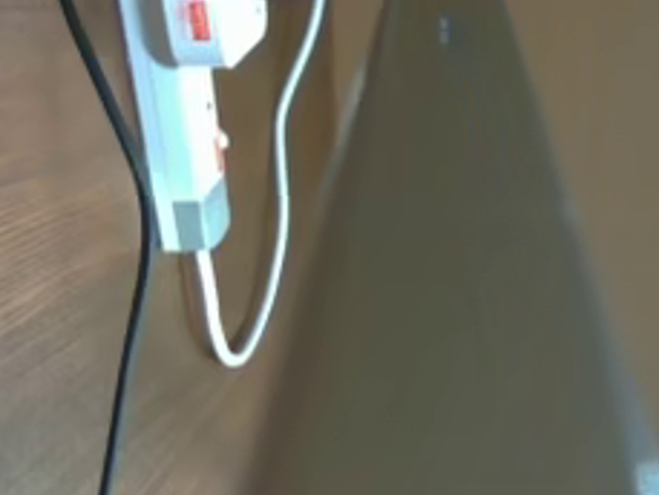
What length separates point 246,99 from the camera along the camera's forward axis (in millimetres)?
642

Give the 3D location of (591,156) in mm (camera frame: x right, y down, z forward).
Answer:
(251, -87, 882)

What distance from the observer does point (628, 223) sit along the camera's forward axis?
0.890 metres

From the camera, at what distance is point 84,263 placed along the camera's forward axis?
0.417 m

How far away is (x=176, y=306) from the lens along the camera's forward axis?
51.7 centimetres

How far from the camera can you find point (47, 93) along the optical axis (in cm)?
38.8

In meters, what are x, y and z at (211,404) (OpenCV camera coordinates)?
(-0.070, 0.096, 0.574)

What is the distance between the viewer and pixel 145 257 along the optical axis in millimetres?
464

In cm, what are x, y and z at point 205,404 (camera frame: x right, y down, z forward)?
(-7.2, 9.4, 56.3)

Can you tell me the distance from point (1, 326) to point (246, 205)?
30.2cm

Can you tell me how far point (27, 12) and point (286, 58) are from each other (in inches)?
14.94

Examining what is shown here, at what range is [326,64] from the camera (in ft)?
2.893

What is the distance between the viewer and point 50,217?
15.26 inches

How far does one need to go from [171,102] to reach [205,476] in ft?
0.741

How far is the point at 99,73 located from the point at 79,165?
0.040m

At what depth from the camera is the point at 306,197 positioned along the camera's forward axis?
2.637ft

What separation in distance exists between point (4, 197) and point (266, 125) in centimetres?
34.7

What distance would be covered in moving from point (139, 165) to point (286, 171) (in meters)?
0.264
